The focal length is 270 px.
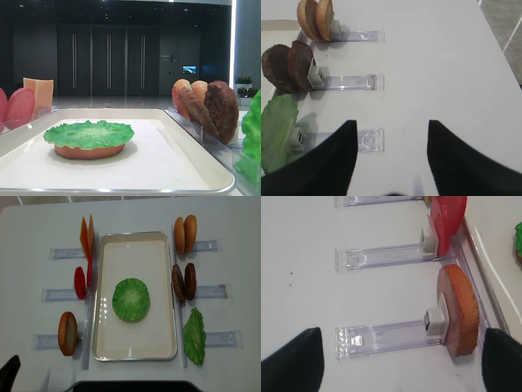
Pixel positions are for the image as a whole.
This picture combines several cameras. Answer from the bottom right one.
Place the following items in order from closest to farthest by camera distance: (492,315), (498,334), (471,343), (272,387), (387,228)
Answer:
1. (272,387)
2. (498,334)
3. (471,343)
4. (492,315)
5. (387,228)

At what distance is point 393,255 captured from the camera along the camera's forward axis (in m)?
0.399

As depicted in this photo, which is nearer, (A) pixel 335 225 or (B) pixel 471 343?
(B) pixel 471 343

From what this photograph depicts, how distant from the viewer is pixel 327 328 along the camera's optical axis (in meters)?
0.341

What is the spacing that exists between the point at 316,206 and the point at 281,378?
42.3cm

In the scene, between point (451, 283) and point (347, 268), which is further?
point (347, 268)

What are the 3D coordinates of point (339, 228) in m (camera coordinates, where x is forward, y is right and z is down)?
(0.432, -0.082, -0.105)

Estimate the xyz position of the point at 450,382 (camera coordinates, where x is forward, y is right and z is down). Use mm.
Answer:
(303, 64, 95)

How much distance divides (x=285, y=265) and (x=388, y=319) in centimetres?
17.3

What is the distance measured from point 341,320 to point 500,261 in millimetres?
235

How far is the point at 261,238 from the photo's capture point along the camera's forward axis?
16.71 inches

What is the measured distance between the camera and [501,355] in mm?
99

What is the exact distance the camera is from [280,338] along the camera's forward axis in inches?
13.27

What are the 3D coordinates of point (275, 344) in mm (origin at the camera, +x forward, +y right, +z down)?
(334, -137, 58)

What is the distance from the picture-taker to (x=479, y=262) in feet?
1.229

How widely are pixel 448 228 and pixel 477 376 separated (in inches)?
6.96

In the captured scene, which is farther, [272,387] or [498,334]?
[498,334]

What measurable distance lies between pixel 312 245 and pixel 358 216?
8.7cm

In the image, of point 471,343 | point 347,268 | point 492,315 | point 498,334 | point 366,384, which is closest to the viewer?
point 498,334

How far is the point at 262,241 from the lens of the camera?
0.422 meters

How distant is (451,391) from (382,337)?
9.6 cm

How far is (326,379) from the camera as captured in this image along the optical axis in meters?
0.310

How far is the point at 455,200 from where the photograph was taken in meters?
0.326
